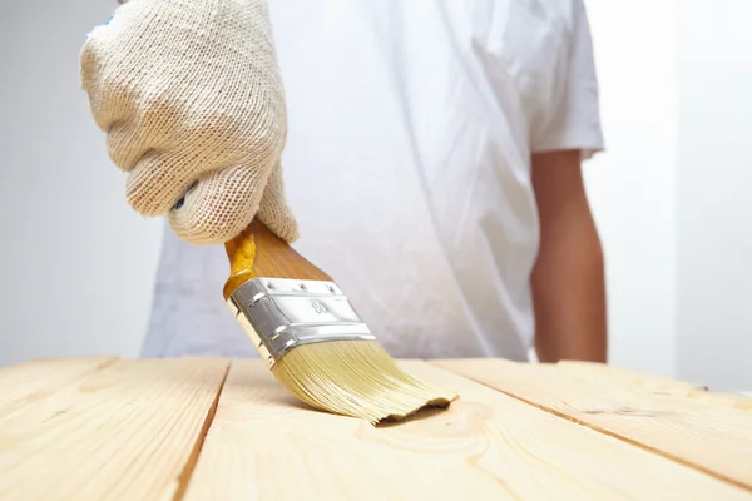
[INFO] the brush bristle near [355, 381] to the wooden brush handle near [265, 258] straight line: 8.8 centimetres
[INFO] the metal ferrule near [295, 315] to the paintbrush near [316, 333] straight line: 1.4 centimetres
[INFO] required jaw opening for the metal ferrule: 4.4 centimetres
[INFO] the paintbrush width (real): 5.1 centimetres
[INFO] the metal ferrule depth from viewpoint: 51.5 centimetres
